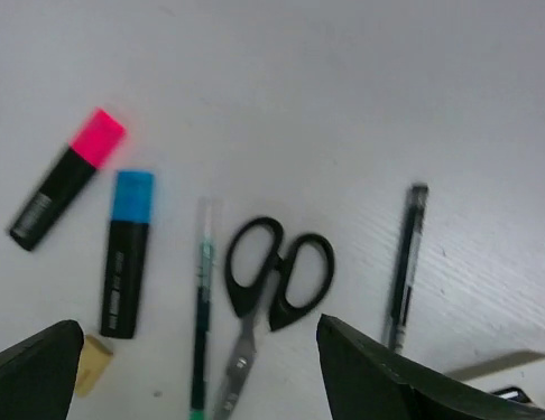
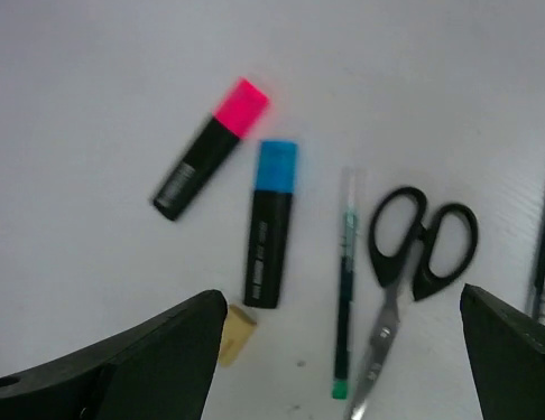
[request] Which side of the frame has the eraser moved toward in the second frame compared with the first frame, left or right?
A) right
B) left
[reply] A
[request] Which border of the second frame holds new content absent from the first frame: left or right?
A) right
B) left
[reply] B
